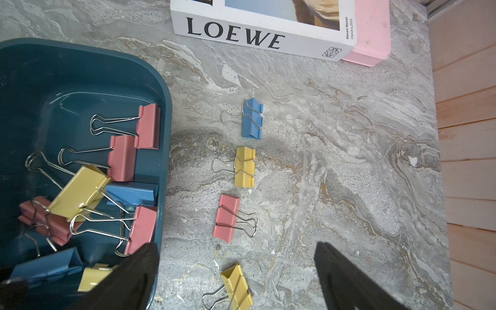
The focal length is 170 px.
> Starting at the yellow binder clip located at [236, 287] and applying the offset to the blue clip located at [135, 194] twice, on which side of the blue clip located at [135, 194] do you land, right or left?
left
> If the gripper and the blue clip located at [135, 194] were listed in the camera's left-to-right order, would the blue clip located at [135, 194] come first?
yes
> Which is nearer to bumping into the bottom border of the picture: the yellow binder clip located at [236, 287] or the blue clip located at [135, 194]?
the yellow binder clip
> In a Ken Burns effect going from the pink clip located at [148, 122] to the yellow binder clip located at [236, 287], does the view drift left or right?
right
> Which of the blue clip located at [135, 194] or the pink clip located at [148, 122] survives longer if the picture is cropped upward from its bottom?
the pink clip
